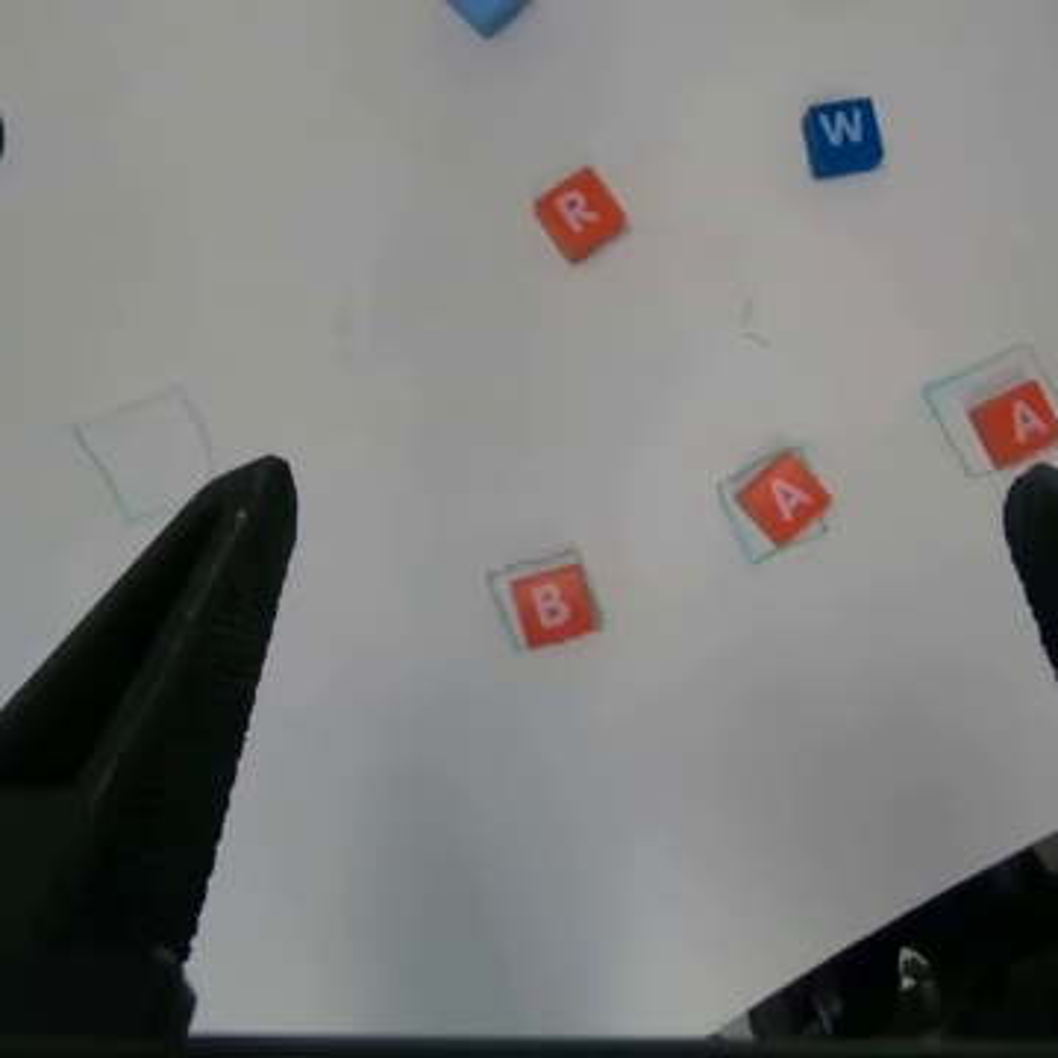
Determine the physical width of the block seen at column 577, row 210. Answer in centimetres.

Close to 3.3 cm.

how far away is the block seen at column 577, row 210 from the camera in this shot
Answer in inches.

Roughly 16.5 in from the viewpoint.

